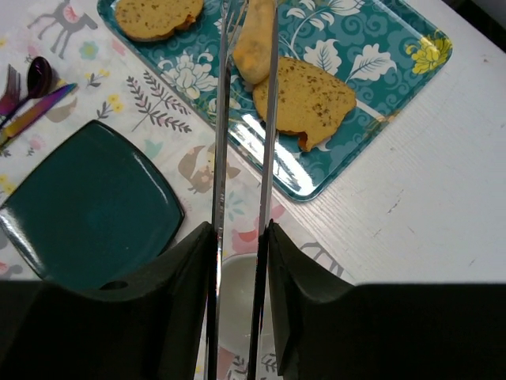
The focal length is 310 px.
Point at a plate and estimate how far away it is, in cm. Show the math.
Pixel: (96, 211)
Edges: (31, 266), (152, 163)
Size in the image = √((152 - 31)² + (266 - 163)²) = 159 px
True size ≈ 18.8 cm
Depth = focal length × true size / size in the image = 310 × 18.8 / 159 = 36.7 cm
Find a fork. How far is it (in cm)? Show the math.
Pixel: (9, 99)
Edges: (6, 114), (16, 71)
Size in the image = √((16 - 6)² + (114 - 71)²) = 44 px
True size ≈ 6.0 cm
Depth = focal length × true size / size in the image = 310 × 6.0 / 44 = 42.3 cm
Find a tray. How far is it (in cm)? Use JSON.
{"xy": [375, 43], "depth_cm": 37.5}
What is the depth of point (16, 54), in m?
0.413
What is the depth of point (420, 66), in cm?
36.9
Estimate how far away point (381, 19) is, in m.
0.378
